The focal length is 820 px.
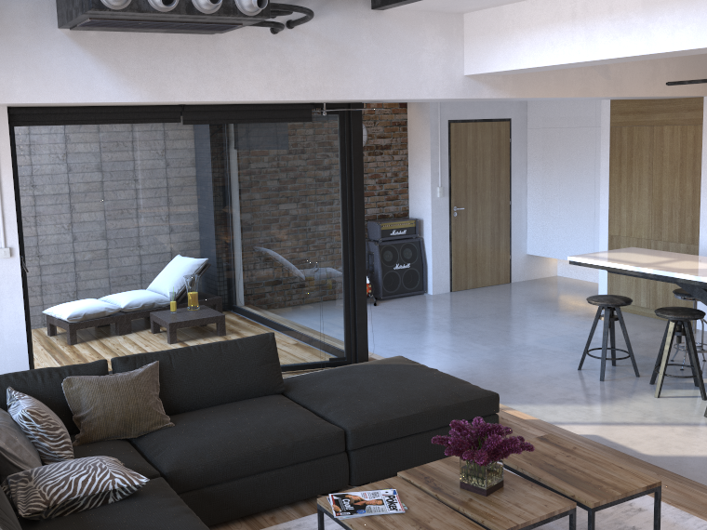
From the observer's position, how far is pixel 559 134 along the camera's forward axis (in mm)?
10215

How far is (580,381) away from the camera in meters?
6.66

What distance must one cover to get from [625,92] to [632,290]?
259 cm

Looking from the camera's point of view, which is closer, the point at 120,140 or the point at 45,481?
the point at 45,481

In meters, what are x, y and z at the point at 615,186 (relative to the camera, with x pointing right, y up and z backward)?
(2.79, 0.84, -8.88)

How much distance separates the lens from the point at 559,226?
34.1ft

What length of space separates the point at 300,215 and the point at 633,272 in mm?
2673

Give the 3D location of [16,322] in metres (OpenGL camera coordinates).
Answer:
(-2.09, -0.35, -5.07)

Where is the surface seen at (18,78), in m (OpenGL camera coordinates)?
(-1.87, 1.04, -4.53)

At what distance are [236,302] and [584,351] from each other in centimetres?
291

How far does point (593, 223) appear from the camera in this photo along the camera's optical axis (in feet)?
32.5

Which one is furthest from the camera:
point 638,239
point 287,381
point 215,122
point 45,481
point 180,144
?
point 638,239

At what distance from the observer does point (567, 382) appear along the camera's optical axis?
664 cm

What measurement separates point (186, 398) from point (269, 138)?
243 centimetres

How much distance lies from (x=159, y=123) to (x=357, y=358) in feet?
7.78

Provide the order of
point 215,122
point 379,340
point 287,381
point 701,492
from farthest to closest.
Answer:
point 379,340 → point 215,122 → point 287,381 → point 701,492

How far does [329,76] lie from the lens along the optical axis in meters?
5.55

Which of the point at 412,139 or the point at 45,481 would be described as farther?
the point at 412,139

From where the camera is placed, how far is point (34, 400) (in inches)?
150

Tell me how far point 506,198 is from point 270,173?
16.8ft

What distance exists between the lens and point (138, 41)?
485 centimetres

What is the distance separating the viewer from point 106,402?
13.3 feet

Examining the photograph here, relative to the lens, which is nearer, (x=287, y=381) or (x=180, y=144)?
(x=287, y=381)
